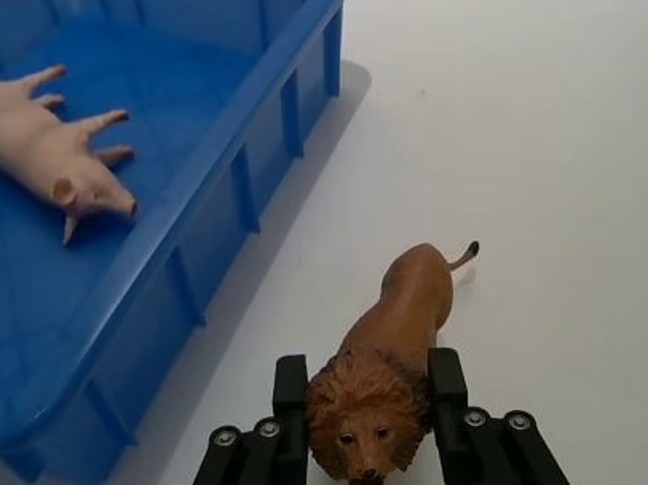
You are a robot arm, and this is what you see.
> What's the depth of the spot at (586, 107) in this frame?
31.2 centimeters
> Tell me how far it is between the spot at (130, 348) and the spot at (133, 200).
8.3 centimeters
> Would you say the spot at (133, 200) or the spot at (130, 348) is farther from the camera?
The spot at (133, 200)
